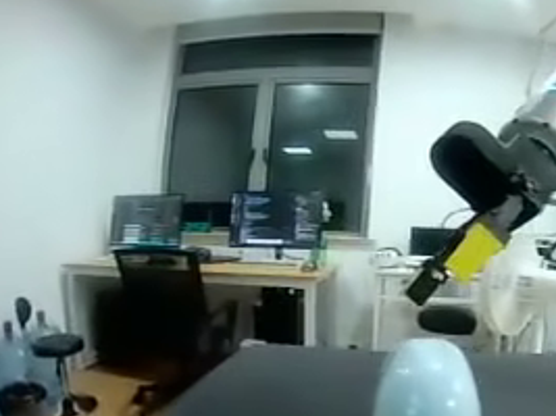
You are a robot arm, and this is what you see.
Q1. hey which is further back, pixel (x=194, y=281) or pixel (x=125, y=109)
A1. The farther one is pixel (x=125, y=109).

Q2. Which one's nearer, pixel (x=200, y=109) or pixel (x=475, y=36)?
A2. It's pixel (x=475, y=36).

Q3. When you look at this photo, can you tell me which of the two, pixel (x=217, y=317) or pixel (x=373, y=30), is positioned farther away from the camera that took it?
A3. Pixel (x=373, y=30).

